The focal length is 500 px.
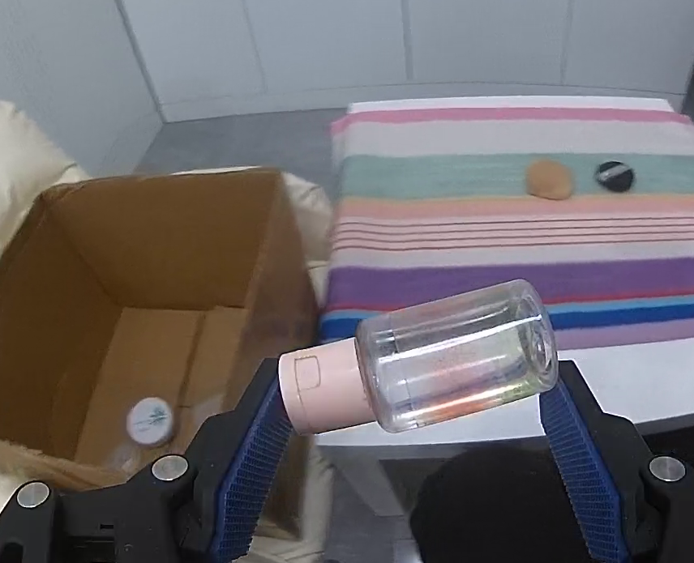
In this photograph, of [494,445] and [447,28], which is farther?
[447,28]

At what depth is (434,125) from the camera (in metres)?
0.71

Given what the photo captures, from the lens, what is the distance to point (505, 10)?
1.19 m

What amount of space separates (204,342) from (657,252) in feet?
1.83

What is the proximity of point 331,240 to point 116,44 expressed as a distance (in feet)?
4.09

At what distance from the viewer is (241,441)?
0.286 feet

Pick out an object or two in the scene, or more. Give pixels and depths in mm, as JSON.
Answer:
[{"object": "small black round disc", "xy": [614, 176], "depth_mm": 575}, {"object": "striped multicoloured cloth", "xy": [549, 249], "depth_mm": 544}, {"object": "open brown cardboard box", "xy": [127, 281], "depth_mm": 586}, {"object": "pale pink cap", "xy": [325, 385], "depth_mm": 105}]

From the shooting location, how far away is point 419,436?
17.55 inches

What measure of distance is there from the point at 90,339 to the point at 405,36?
3.870 feet

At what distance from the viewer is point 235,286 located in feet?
1.86

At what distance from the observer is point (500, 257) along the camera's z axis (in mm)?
550

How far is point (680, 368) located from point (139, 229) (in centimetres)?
59.0

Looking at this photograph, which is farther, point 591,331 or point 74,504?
point 591,331

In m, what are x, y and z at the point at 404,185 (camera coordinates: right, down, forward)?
(0.074, -0.126, 0.640)

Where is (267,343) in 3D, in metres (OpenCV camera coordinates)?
(-0.060, 0.047, 0.371)

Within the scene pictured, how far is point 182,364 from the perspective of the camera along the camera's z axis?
0.57m

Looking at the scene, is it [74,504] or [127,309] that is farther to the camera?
[127,309]

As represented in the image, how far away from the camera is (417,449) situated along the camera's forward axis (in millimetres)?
449
